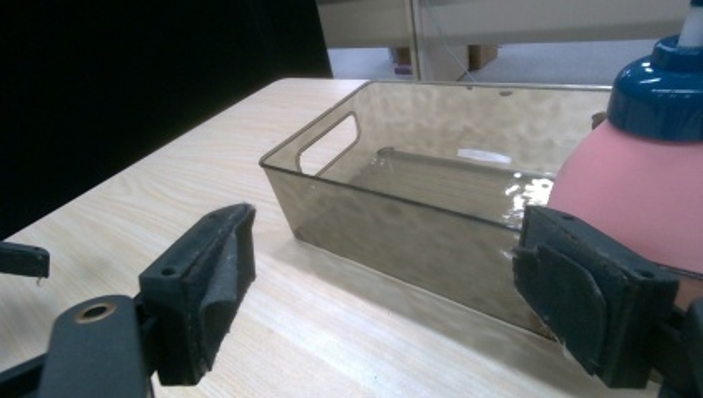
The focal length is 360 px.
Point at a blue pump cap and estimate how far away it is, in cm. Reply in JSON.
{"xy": [655, 108], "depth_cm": 11.9}
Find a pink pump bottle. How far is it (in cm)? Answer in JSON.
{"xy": [629, 184], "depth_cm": 13.0}
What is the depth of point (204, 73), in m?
1.179
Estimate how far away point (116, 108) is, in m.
0.935
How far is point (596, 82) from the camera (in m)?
1.691
